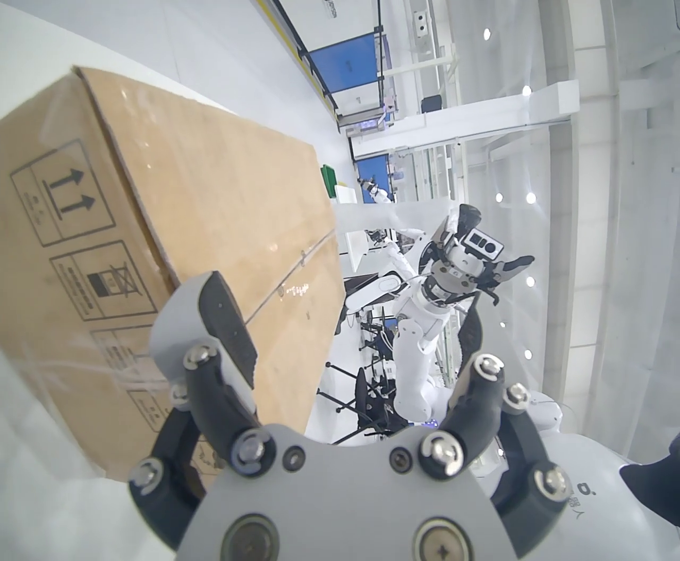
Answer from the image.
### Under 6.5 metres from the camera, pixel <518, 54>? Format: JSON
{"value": true}

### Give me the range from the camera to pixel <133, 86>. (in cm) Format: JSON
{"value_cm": 9.3}

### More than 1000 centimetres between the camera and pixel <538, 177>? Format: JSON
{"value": false}

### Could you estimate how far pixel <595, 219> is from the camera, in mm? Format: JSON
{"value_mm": 3791}

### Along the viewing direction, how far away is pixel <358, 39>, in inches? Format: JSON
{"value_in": 118.3}

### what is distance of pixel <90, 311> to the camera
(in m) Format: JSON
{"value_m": 0.114}

